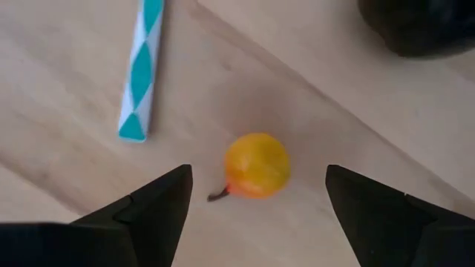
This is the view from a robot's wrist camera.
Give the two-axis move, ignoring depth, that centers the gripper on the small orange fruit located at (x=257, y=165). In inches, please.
0.1 inches to the left and 0.3 inches up in the gripper frame.

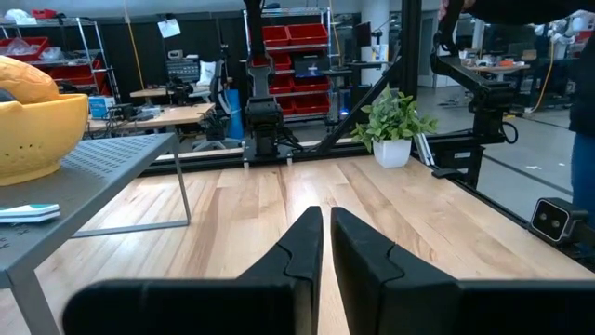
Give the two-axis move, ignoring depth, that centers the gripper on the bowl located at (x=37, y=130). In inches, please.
9.3 inches to the left and 0.0 inches up in the gripper frame.

